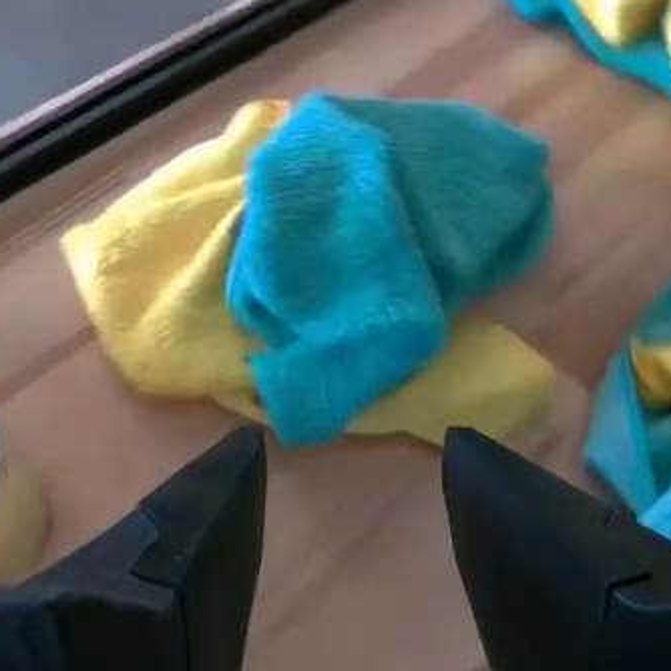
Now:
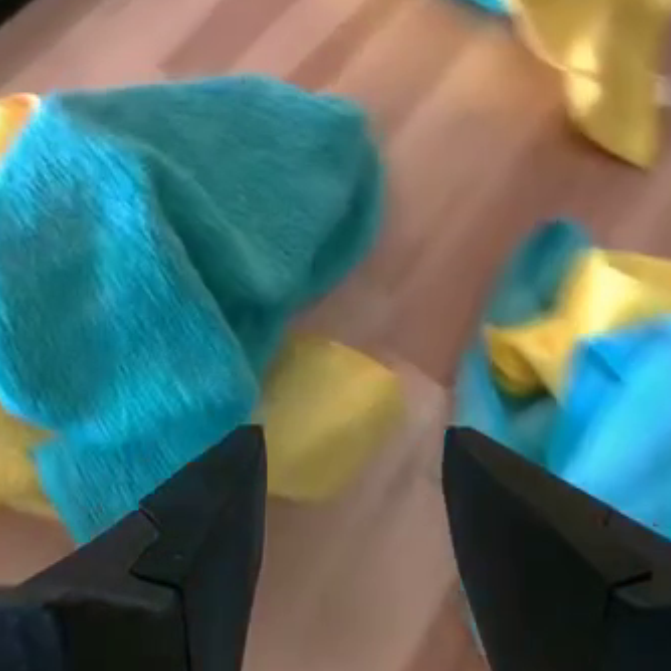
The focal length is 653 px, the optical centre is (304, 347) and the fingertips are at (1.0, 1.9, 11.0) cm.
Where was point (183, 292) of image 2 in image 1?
[401, 240]
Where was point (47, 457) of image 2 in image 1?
[261, 359]
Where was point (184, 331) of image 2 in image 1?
[397, 269]
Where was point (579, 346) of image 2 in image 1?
out of view
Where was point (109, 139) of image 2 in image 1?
[360, 125]
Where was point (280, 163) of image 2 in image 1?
[477, 174]
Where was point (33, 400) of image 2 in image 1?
[280, 296]
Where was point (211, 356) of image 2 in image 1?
[416, 293]
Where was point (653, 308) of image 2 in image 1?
out of view
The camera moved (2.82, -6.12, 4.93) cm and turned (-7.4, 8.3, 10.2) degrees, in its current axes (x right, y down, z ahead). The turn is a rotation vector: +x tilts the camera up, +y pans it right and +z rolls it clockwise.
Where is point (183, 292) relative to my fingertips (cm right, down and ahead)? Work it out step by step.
Same point in image 1: (401, 240)
Lens distortion: small
Without the rotation = (401, 240) rotated by (7.4, -8.3, -10.2) degrees = (279, 145)
Parallax in y = 145 - 292 = -147 px
Pixels from centre = 145 - 347 = -202 px
Depth = (focal length * move down - pixels from centre * move ahead) / parallax = (653 * (-6.12) - (-202) * 4.93) / (-147) = (-3996.36 - (-995.86)) / (-147) = -3000.5 / (-147) = 20.4 cm
Right of the camera = (x - centre x) * depth / focal length = (183 - 304) * 20.4 / 653 = -3.8 cm
Down from the camera = (y - centre y) * depth / focal length = (292 - 347) * 20.4 / 653 = -1.7 cm
Offset = (right, down, depth) - fingertips = (-3.8, -1.7, 20.4) - (1.0, 1.9, 11.0) = (-4.8, -3.6, 9.4) cm
Is that point where the fingertips would close? no
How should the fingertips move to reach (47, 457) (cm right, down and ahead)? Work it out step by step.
Same point in image 1: (261, 359)
Lens distortion: small
Without the rotation = (261, 359) rotated by (7.4, -8.3, -10.2) degrees = (160, 290)
Parallax in y = 290 - 457 = -167 px
Pixels from centre = 290 - 347 = -57 px
Depth = (focal length * move down - pixels from centre * move ahead) / parallax = (653 * (-6.12) - (-57) * 4.93) / (-167) = (-3996.36 - (-281.01)) / (-167) = -3715.35 / (-167) = 22.2 cm
Right of the camera = (x - centre x) * depth / focal length = (47 - 304) * 22.2 / 653 = -8.7 cm
Down from the camera = (y - centre y) * depth / focal length = (457 - 347) * 22.2 / 653 = 3.7 cm
Offset = (right, down, depth) - fingertips = (-8.7, 3.7, 22.2) - (1.0, 1.9, 11.0) = (-9.7, 1.8, 11.2) cm
Is that point where the fingertips would close? no
